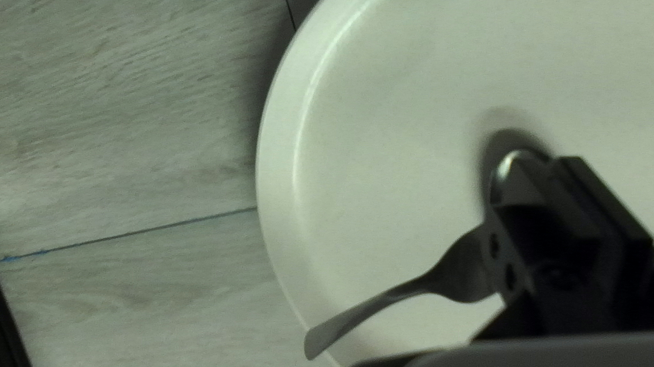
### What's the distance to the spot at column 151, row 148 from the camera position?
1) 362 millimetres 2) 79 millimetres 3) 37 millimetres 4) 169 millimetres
1) 362 millimetres

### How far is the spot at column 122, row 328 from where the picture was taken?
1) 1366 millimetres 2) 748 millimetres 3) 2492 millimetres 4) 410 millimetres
4) 410 millimetres

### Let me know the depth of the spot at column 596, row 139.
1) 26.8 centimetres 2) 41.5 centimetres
1) 26.8 centimetres

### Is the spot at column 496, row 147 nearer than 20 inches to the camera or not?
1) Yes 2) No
1) Yes

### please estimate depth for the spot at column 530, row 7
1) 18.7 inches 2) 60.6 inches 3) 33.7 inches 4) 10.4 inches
4) 10.4 inches

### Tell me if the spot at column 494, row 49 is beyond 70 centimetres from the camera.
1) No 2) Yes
1) No

